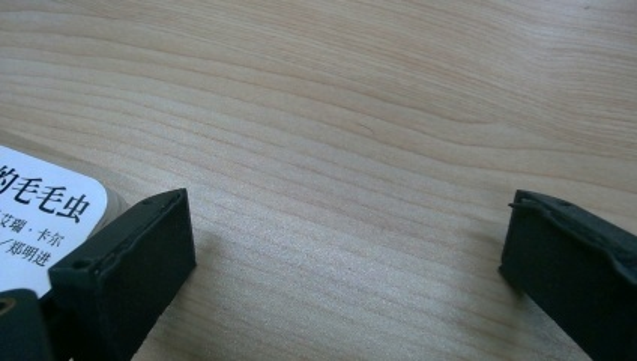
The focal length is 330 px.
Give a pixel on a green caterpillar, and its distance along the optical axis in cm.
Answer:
(41,218), 9.1 cm

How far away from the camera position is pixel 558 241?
0.221 feet

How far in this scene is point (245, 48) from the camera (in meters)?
0.14

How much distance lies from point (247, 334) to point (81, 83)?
11.7 centimetres

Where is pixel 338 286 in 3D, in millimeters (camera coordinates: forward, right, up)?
(94, 6, -30)

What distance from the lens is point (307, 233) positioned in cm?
10.1

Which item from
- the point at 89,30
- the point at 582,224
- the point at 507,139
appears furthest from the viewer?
the point at 89,30

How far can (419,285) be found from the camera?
0.308 feet

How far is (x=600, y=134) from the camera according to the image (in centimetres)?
11.7

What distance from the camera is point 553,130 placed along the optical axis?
11.8 centimetres

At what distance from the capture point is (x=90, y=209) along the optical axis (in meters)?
0.09

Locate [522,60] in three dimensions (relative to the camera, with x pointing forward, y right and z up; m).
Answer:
(0.133, 0.085, 0.050)

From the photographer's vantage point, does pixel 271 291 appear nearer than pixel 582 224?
No

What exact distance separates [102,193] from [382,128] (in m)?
0.09

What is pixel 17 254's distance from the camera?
3.40 inches

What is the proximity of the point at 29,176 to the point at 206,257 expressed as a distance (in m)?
0.06

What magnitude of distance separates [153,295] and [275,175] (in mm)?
53

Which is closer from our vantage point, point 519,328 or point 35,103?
point 519,328
